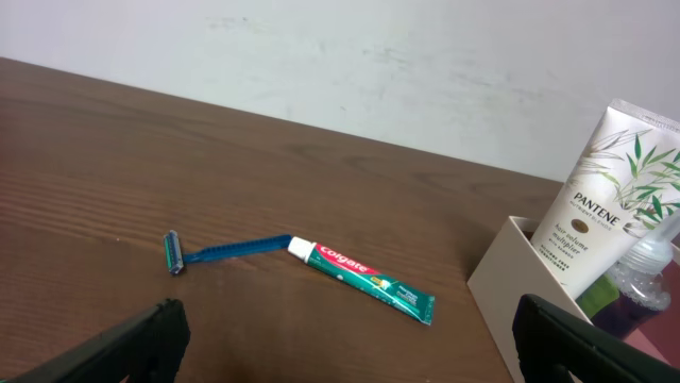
### With x increasing toward the image's left edge, which of the tube located at (619, 193) or the razor located at (230, 250) has the larger x?
A: the razor
B: the tube
A

### If a perception system reported the bottle located at (627, 297)'s side relative to the gripper in the camera view with left and right swapped by a bug, which side would it report, left or right?
A: right
B: left
B

### If the wrist rolled 180 degrees so the camera is upside down, would the tube located at (619, 193) show up to the left or right of the razor located at (230, 250)?
A: right
B: left
B

